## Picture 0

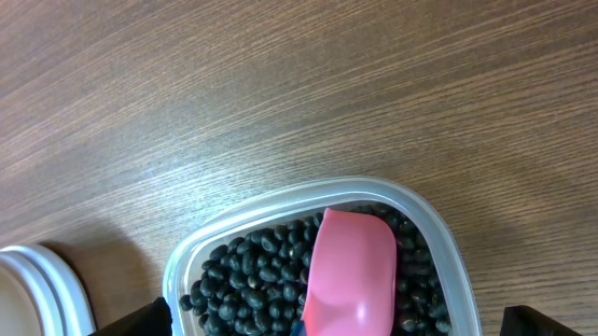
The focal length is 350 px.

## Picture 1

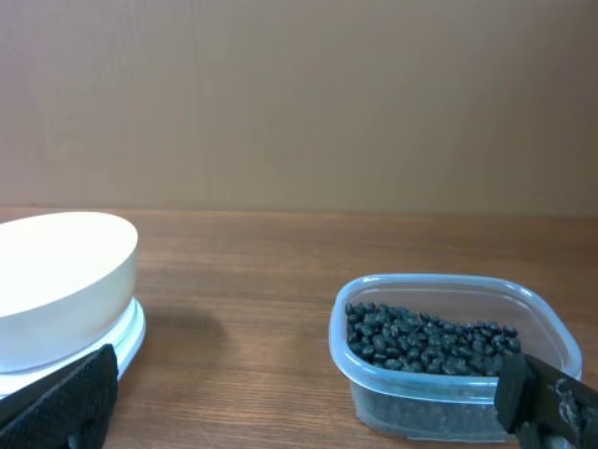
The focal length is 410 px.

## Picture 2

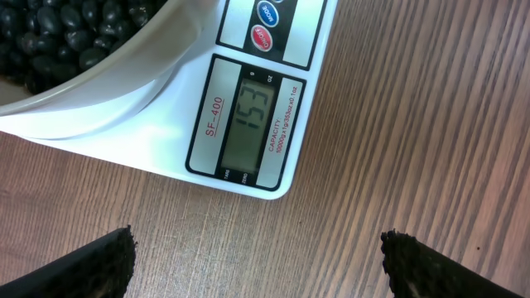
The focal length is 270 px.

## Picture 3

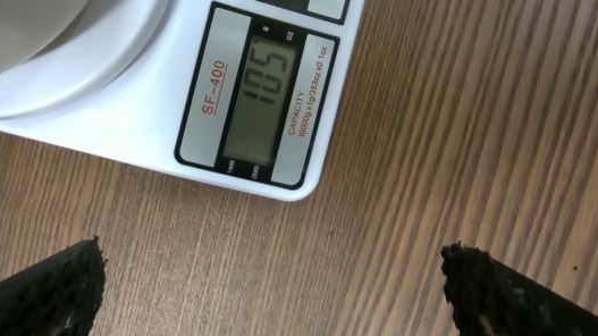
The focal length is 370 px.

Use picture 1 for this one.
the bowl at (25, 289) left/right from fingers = Left: 27.1 centimetres
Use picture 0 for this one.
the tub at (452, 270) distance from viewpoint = 14.5 centimetres
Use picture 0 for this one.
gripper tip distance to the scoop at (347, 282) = 6.4 centimetres
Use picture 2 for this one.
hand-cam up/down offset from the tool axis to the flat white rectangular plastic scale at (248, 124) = Up: 1.7 centimetres
